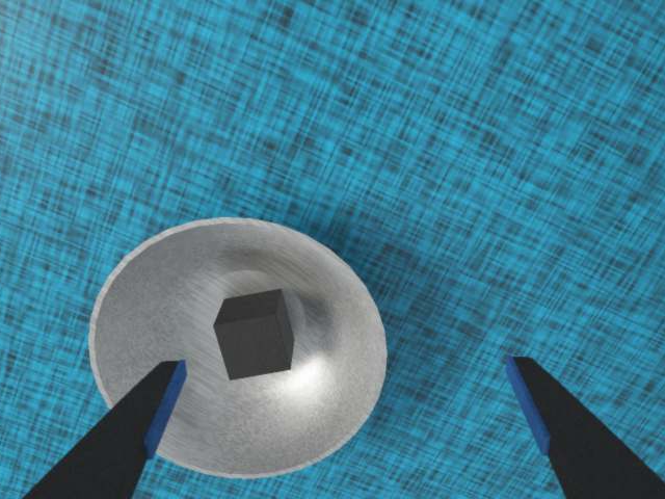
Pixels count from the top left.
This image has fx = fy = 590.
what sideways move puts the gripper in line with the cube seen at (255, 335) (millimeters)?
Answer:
48 millimeters to the left to line up with the cube seen at (255, 335).
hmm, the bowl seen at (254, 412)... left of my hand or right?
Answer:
Easy: left.
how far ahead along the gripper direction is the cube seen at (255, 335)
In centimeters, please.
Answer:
About 11.9 centimeters, forward only.
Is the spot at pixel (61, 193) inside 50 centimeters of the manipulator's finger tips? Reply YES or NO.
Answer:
YES
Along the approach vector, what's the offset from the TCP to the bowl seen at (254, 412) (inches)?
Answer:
5.5 inches or so.
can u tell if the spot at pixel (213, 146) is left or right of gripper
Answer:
Should be left.
